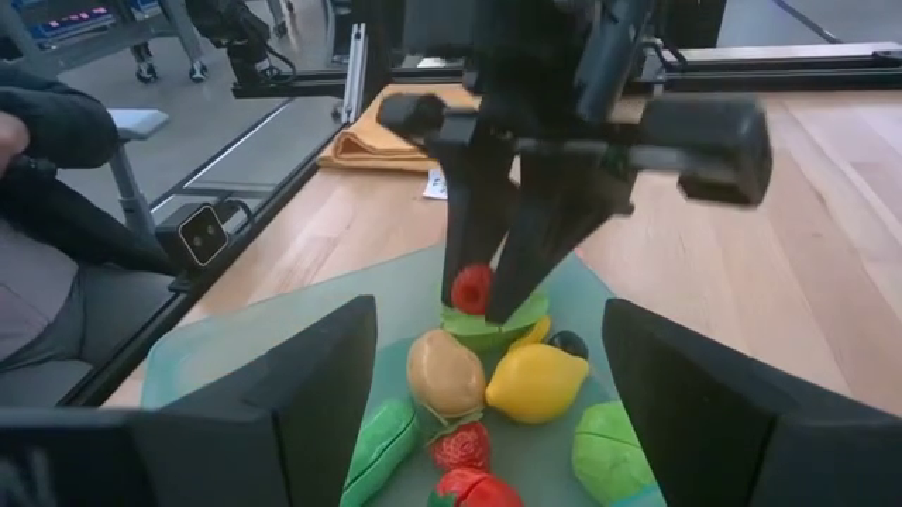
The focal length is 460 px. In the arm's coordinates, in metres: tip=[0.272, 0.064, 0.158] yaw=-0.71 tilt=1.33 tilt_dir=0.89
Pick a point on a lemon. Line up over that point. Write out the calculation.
Lemon: at (533, 383)
Going straight down, the gripper lands: below the picture
Gap right in the picture ≈ 0.021 m
Gap up in the picture ≈ 0.083 m
Picture right, in the arm's axes = (cos(yaw), sin(yaw)) = (cos(-0.71), sin(-0.71)) = (0.758, -0.652)
Picture up, in the arm's axes = (-sin(yaw), cos(yaw)) = (0.652, 0.758)
Move = gap right × picture right + gap up × picture up = 0.021 × (0.758, -0.652) + 0.083 × (0.652, 0.758) = (0.070, 0.049) m
Target = tip + move = (0.272, 0.064) + (0.070, 0.049) = (0.342, 0.113) m
Length of the move = √(0.070² + 0.049²) = 0.085 m
Lined up before moving (within 0.02 m)? 0.085 ≥ 0.02, so no
